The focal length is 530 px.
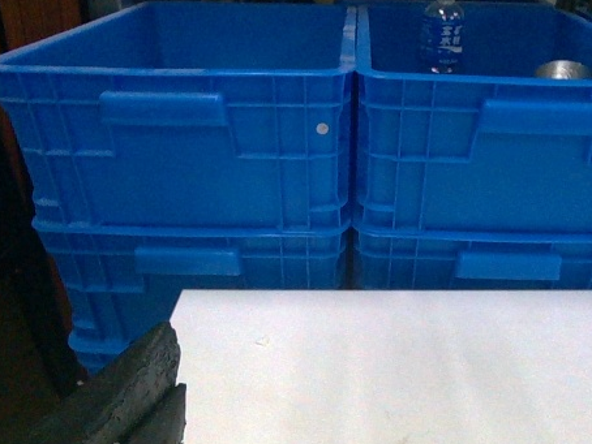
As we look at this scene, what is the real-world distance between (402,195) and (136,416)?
0.432 metres

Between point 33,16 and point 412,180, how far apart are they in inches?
25.90

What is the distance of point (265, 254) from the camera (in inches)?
20.87

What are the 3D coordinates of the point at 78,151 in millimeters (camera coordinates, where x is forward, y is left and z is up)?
(493, 192, 63)

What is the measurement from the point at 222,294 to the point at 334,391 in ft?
0.532

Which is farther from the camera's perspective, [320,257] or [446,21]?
[446,21]

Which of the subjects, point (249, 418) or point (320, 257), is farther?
point (320, 257)

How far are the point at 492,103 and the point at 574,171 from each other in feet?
0.365

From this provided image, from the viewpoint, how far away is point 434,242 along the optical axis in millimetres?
512

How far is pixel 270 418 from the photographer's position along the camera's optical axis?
393 millimetres

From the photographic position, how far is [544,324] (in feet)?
1.509

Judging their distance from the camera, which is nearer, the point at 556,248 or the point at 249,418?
the point at 249,418

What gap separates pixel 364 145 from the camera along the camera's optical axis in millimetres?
481

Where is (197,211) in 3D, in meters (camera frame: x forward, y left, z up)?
(0.514, 0.092, 0.010)

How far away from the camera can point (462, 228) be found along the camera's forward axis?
0.504m

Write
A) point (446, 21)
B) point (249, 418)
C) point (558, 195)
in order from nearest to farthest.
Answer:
point (249, 418) → point (558, 195) → point (446, 21)

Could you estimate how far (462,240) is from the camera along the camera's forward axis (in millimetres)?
501

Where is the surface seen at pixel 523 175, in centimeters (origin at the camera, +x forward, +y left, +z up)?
(46.6, -20.9, 4.4)

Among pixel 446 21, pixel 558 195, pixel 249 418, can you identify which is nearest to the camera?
pixel 249 418

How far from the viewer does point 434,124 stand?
451mm

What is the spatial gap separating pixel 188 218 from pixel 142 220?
0.147 feet

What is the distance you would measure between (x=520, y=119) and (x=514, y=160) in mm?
47

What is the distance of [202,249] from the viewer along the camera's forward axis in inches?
20.82
